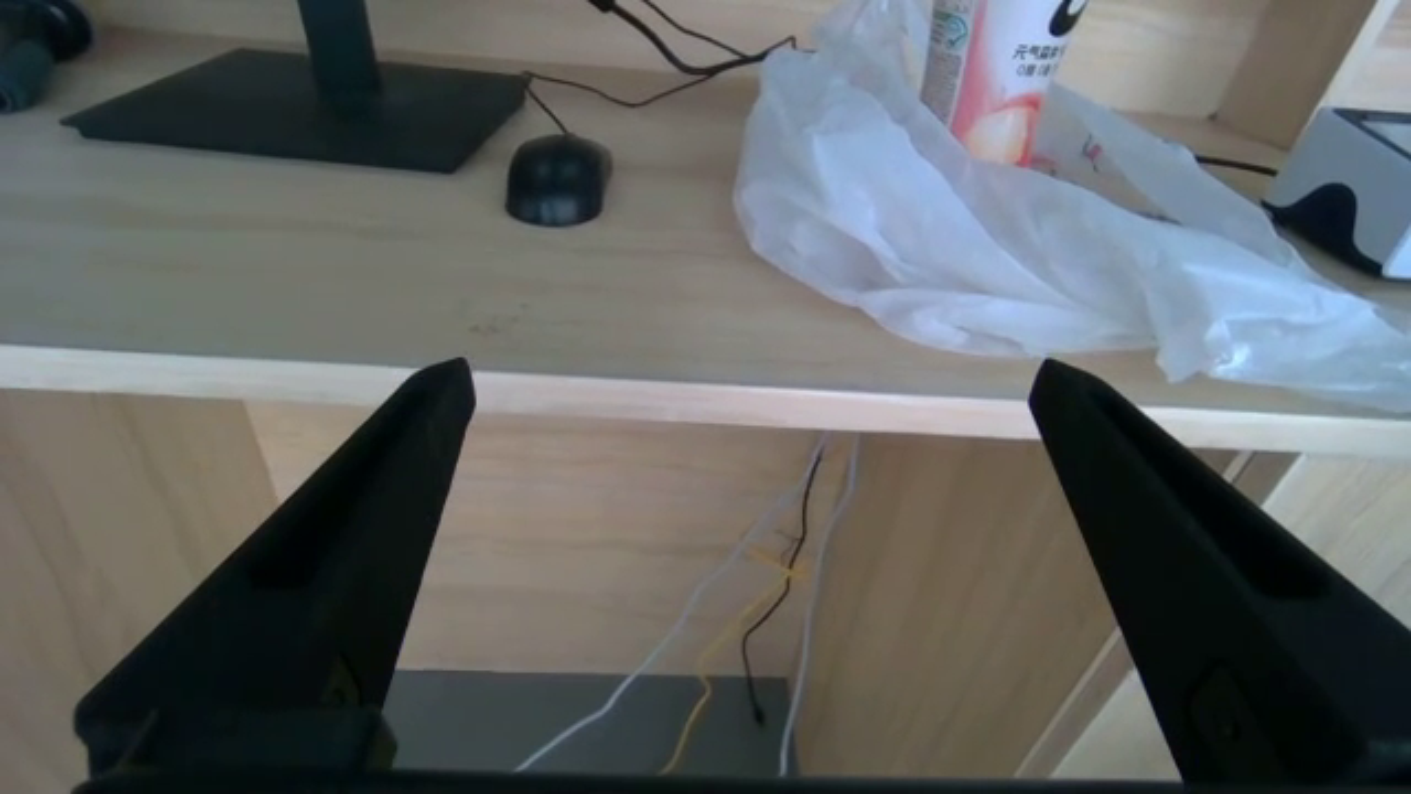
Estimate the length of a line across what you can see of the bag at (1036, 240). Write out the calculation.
Physical size ≈ 26.5 cm
Endpoints: (764, 82), (1288, 387)
Size in pixels = √((1288 - 764)² + (387 - 82)²) = 606 px
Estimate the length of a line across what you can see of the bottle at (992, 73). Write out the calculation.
Physical size ≈ 5.3 cm
Endpoints: (927, 64), (1049, 82)
Size in pixels = √((1049 - 927)² + (82 - 64)²) = 123 px
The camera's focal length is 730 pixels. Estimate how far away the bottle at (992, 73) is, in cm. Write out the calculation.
Distance = focal length × physical size / size in pixels = 730 × 5.3 / 123 = 31.5 cm
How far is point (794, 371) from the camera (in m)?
0.276
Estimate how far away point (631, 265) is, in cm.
33.7
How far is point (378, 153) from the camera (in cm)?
41.1
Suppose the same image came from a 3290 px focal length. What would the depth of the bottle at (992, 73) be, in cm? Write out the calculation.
Distance = focal length × physical size / size in pixels = 3290 × 5.3 / 123 = 141.8 cm
